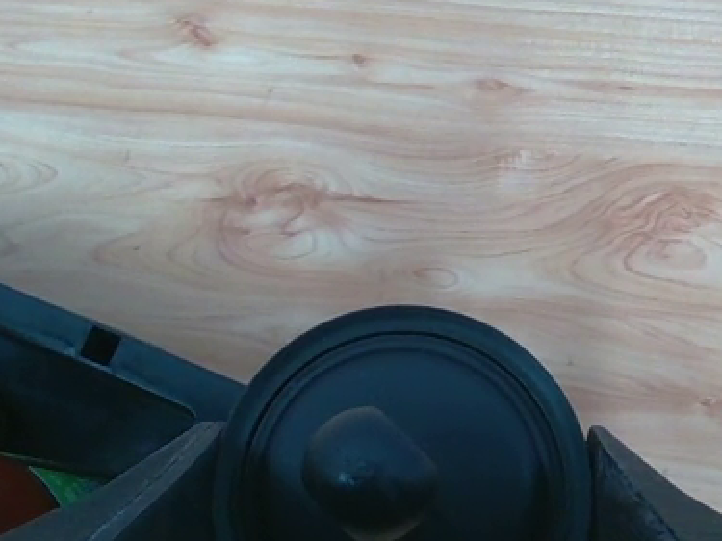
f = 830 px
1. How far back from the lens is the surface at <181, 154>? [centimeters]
27.9 cm.
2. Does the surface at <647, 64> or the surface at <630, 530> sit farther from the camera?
The surface at <647, 64>.
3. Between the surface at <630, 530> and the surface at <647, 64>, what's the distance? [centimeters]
20.5 cm.
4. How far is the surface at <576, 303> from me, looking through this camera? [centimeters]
24.5 cm.
